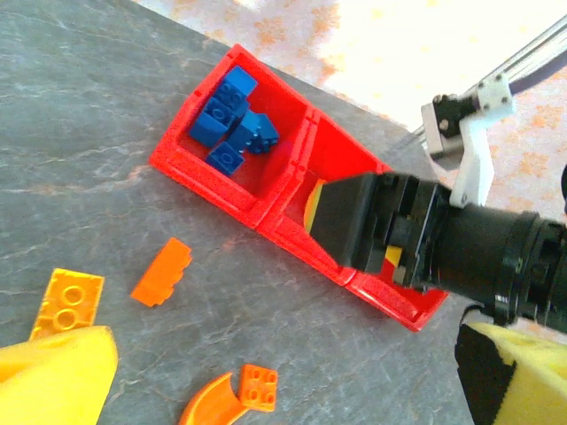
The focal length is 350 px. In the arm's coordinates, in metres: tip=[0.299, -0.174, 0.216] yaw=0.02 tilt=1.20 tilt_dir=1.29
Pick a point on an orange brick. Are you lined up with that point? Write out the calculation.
Orange brick: pixel (162, 272)
Spot straight below the gripper: (97, 418)
Offset right in the image ≈ 0.011 m
Offset up in the image ≈ 0.096 m
Image right, in the arm's axes = (cos(yaw), sin(yaw)) = (cos(0.02), sin(0.02)) = (1.000, 0.020)
Image up, in the arm's axes = (-sin(yaw), cos(yaw)) = (-0.020, 1.000)
Move = offset right × image right + offset up × image up = 0.011 × (1.000, 0.020) + 0.096 × (-0.020, 1.000) = (0.009, 0.096) m
New position = tip + move = (0.299, -0.174) + (0.009, 0.096) = (0.308, -0.078) m
Distance to move = √(0.009² + 0.096²) = 0.096 m
Lined up (within 0.02 m)? 0.096 ≥ 0.02, so no
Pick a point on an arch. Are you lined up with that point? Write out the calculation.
Arch: pixel (213, 405)
Spot straight below the gripper: (97, 418)
Offset right in the image ≈ 0.075 m
Offset up in the image ≈ 0.011 m
Image right, in the arm's axes = (cos(yaw), sin(yaw)) = (cos(0.02), sin(0.02)) = (1.000, 0.020)
Image up, in the arm's axes = (-sin(yaw), cos(yaw)) = (-0.020, 1.000)
Move = offset right × image right + offset up × image up = 0.075 × (1.000, 0.020) + 0.011 × (-0.020, 1.000) = (0.075, 0.012) m
New position = tip + move = (0.299, -0.174) + (0.075, 0.012) = (0.374, -0.162) m
Distance to move = √(0.075² + 0.012²) = 0.076 m
Lined up (within 0.02 m)? 0.076 ≥ 0.02, so no
